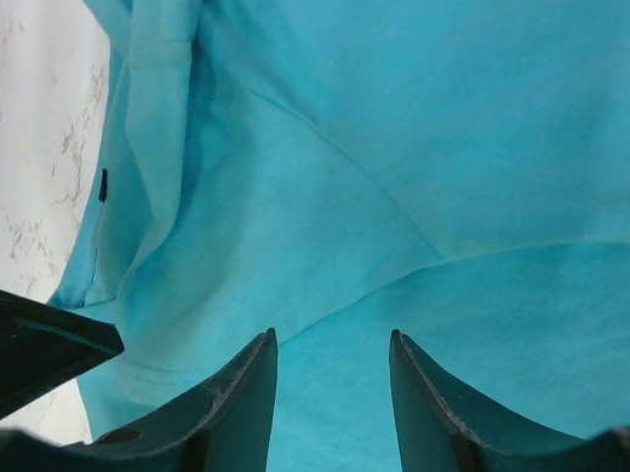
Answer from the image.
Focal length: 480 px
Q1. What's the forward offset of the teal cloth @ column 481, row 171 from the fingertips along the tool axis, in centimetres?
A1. 5.4cm

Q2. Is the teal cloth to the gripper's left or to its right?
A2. right

